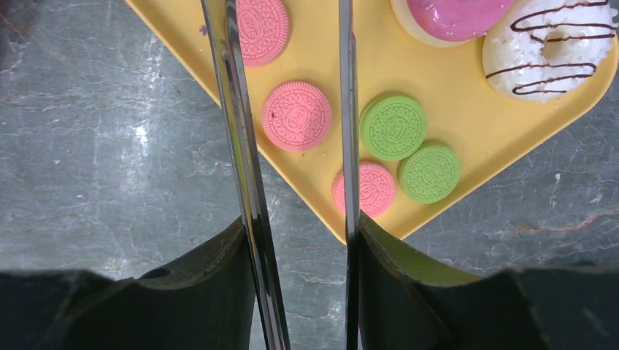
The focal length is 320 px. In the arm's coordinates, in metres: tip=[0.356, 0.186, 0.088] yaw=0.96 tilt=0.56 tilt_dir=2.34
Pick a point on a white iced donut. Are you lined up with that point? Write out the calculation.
White iced donut: at (549, 41)
Where the gripper would land: (293, 170)
Error right in the picture ≈ 0.152 m
Error up in the picture ≈ 0.078 m
Picture right, in the arm's axes = (cos(yaw), sin(yaw)) = (cos(0.96), sin(0.96)) = (0.574, 0.819)
Picture up, in the arm's axes = (-sin(yaw), cos(yaw)) = (-0.819, 0.574)
Move = error right * picture right + error up * picture up = 0.152 * (0.574, 0.819) + 0.078 * (-0.819, 0.574) = (0.023, 0.169) m
Target = tip + move = (0.356, 0.186) + (0.023, 0.169) = (0.379, 0.355) m
Distance to move = sqrt(0.023^2 + 0.169^2) = 0.171 m
Lined up (within 0.02 m)? 0.171 >= 0.02, so no
